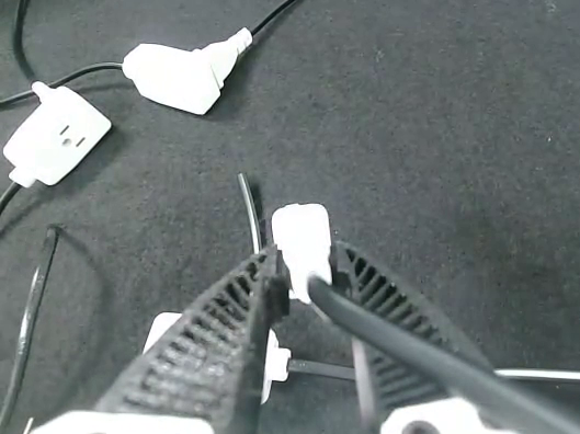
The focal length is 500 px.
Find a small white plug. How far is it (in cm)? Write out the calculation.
Location: (183, 80)
Opposite edges: (186, 50), (196, 113)
Size in pixels = sqrt((196 - 186)^2 + (113 - 50)^2) = 64 px
Real size: about 3.4 cm
Distance from the camera = focal length * real size / size in pixels = 500 * 3.4 / 64 = 26.6 cm
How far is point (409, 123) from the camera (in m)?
0.253
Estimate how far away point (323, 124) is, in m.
0.263
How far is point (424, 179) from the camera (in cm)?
23.6
